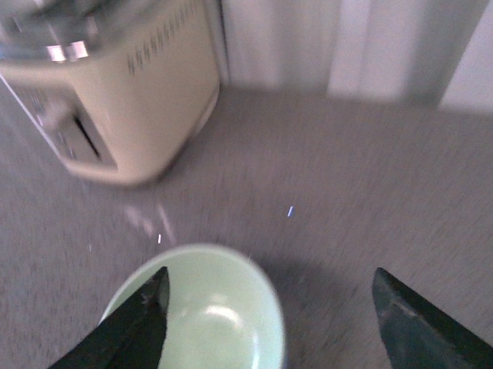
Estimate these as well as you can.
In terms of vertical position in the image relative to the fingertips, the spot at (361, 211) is further up.
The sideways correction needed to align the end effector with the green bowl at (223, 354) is 20 millimetres to the left.
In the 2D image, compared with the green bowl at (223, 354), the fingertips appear higher.
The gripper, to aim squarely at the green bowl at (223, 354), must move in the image down.
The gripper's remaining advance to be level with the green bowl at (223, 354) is 93 millimetres.
